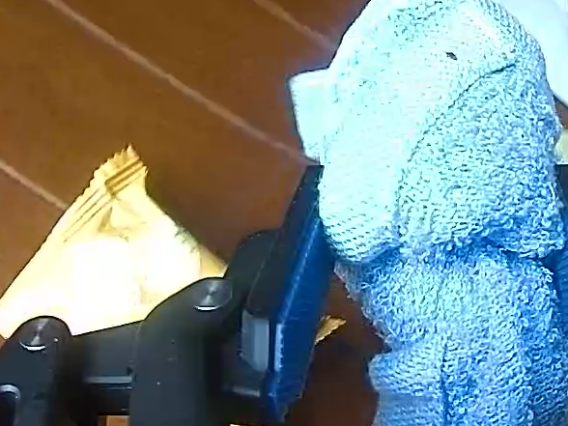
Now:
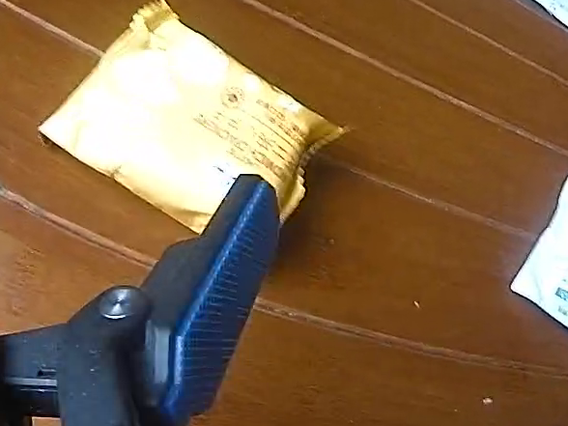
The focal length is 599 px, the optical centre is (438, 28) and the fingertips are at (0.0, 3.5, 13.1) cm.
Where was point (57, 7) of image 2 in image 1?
[10, 137]
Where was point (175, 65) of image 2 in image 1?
[136, 262]
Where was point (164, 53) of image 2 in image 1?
[125, 242]
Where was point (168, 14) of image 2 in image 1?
[135, 169]
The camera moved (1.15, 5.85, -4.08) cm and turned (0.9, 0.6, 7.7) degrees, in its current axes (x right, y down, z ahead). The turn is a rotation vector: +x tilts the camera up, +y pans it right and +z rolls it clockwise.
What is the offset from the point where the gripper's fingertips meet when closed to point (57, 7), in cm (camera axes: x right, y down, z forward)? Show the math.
Same point in image 1: (10, 137)
Lens distortion: too large to triangulate
Depth by eye ~ 18.0 cm
Right of the camera ~ -13.4 cm
Down from the camera ~ -0.7 cm
From the fingertips = (right, down, depth) - fingertips = (-13.4, -0.7, 18.0) - (0.0, 3.5, 13.1) = (-13.4, -4.2, 4.9) cm
If I closed now, would that point be between the fingertips? no
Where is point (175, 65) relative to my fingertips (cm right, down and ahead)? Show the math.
Same point in image 1: (136, 262)
Lens distortion: too large to triangulate
Depth by eye ~ 16.7 cm
Right of the camera ~ -7.9 cm
Down from the camera ~ 1.1 cm
From the fingertips = (right, down, depth) - fingertips = (-7.9, 1.1, 16.7) - (0.0, 3.5, 13.1) = (-7.9, -2.4, 3.6) cm
If I closed now, would that point be between the fingertips? no
